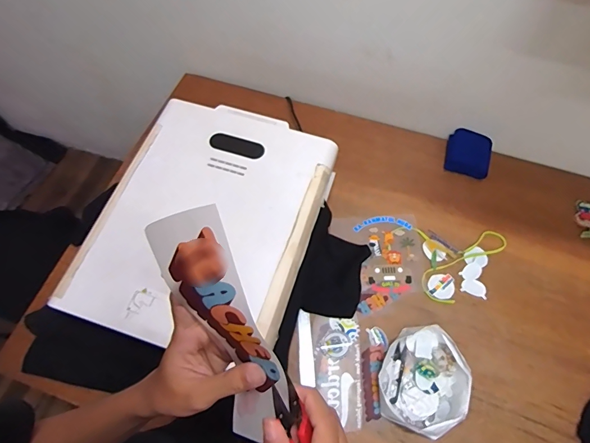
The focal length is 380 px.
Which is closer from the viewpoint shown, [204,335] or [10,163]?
[204,335]

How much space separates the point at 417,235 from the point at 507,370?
338mm

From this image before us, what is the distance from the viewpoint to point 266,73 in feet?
3.54

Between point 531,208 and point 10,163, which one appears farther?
point 10,163

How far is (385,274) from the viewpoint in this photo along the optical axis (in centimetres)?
87.0

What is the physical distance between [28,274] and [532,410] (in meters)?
1.31

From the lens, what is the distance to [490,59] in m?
0.88

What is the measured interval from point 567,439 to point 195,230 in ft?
2.83

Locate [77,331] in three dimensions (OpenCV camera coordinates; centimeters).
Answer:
(-44.8, 22.7, 77.7)

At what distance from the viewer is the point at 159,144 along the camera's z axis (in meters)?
0.81

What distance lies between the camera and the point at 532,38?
2.680ft

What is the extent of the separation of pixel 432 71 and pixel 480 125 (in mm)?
199

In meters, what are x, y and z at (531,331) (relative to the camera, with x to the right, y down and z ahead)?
(0.515, 0.240, 0.818)

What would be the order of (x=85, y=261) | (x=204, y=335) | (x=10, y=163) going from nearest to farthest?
(x=204, y=335), (x=85, y=261), (x=10, y=163)

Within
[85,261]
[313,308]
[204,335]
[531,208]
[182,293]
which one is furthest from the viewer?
[531,208]

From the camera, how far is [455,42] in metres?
0.88

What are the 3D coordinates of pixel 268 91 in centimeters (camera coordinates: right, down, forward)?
(-7.9, -38.4, 111.7)

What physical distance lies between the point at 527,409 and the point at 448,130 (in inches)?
27.10

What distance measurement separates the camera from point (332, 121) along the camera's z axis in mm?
1084

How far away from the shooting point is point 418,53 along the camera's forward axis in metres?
0.92

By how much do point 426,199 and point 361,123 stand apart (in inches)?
11.60

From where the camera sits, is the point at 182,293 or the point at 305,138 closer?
the point at 182,293

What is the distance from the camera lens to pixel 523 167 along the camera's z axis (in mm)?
1004
